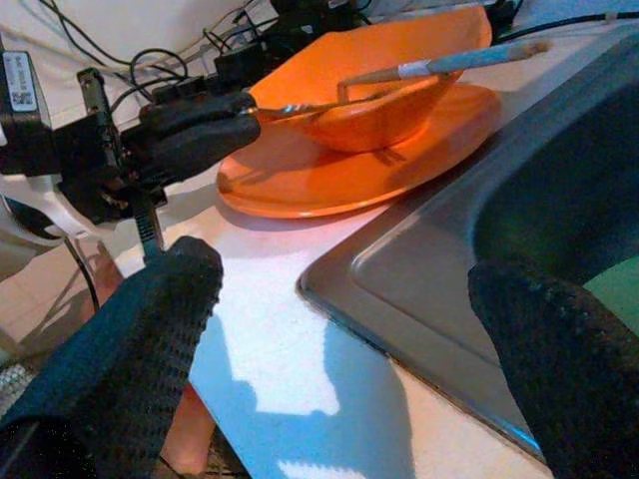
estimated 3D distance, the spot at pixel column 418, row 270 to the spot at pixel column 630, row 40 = 345 mm
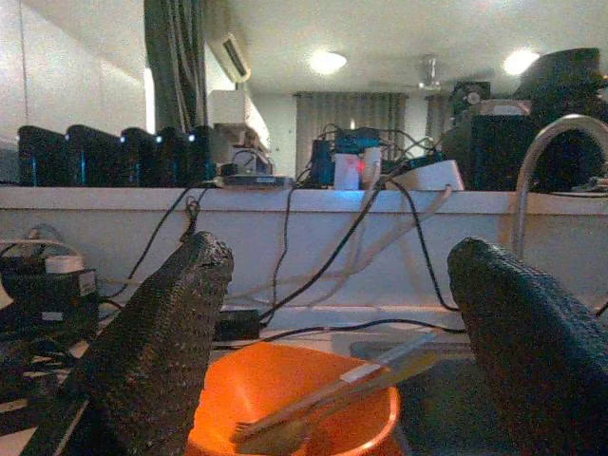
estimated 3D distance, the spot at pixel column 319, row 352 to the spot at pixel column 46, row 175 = 577 mm
